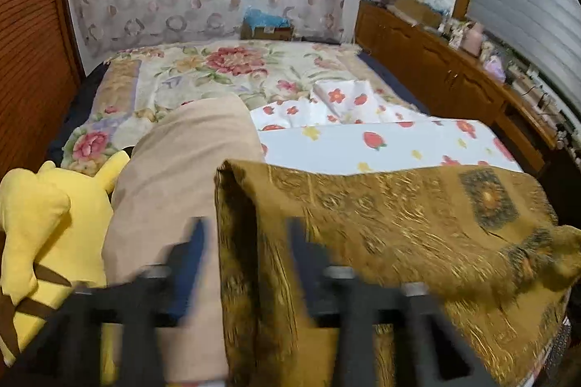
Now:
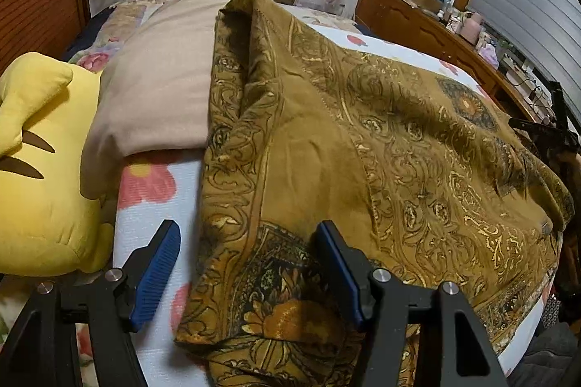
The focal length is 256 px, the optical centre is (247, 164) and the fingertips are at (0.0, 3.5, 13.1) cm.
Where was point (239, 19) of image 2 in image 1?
[240, 197]
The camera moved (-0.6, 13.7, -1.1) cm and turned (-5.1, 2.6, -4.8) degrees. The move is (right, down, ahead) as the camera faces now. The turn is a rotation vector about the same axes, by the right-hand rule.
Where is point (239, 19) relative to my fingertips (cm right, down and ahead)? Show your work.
Same point in image 1: (240, 197)
Lens distortion: too large to triangulate
Depth by eye ≈ 20.7 cm
Right of the camera ≈ -0.7 cm
Down from the camera ≈ -13.2 cm
From the fingertips = (right, down, depth) − fingertips = (-0.7, -13.2, 20.7) − (0.0, 3.5, 13.1) = (-0.7, -16.7, 7.6) cm
Is that point where the fingertips would close? no
